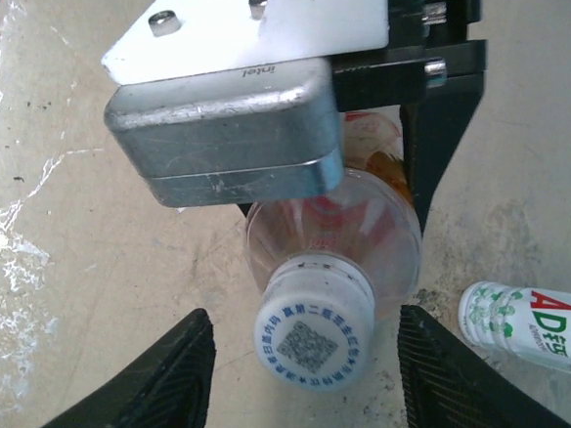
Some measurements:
Getting the TCP in line with the bottle @ (558,330) takes 20.2 cm right and 16.2 cm down.
The approach-axis offset between the TCP and the bottle @ (558,330) is 15.1 cm.
The camera's distance to the white QR-printed cap comes out to 9.0 cm.
